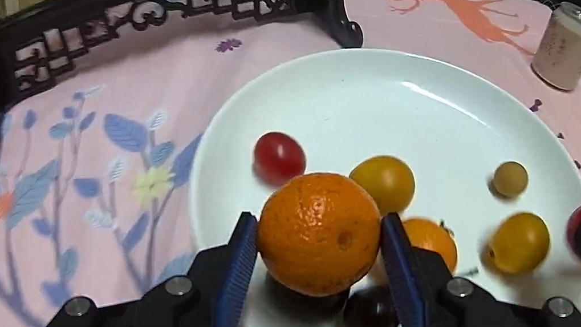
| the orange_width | 4.2cm |
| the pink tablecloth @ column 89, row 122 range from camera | 24.2cm |
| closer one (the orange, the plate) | the orange |
